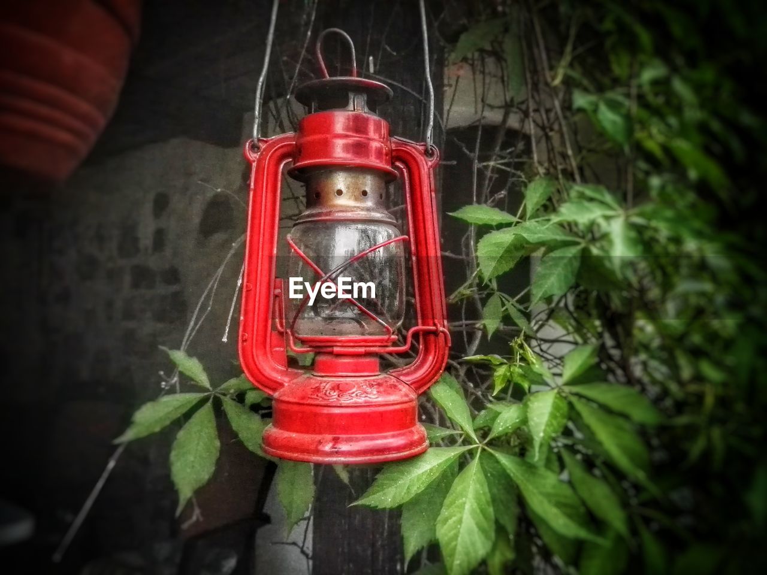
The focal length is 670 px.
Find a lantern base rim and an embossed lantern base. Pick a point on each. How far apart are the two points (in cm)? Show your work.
Lantern base rim: pixel (344, 447), depth ≈ 36.7 cm
Embossed lantern base: pixel (346, 415), depth ≈ 37.3 cm
Gap across the image ≈ 1.6 cm
Depth gap = 37.3 - 36.7 = 0.6 cm
Straight-line distance = sqrt(gap across the image^2 + depth gap^2) = sqrt(1.6^2 + 0.6^2) = 1.7 cm
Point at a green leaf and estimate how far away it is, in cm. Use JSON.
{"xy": [408, 478], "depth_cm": 40.8}
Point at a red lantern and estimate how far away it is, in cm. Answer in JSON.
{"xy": [334, 273], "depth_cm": 41.1}
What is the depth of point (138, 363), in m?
0.446
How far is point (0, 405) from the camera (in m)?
0.400
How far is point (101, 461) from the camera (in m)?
0.434
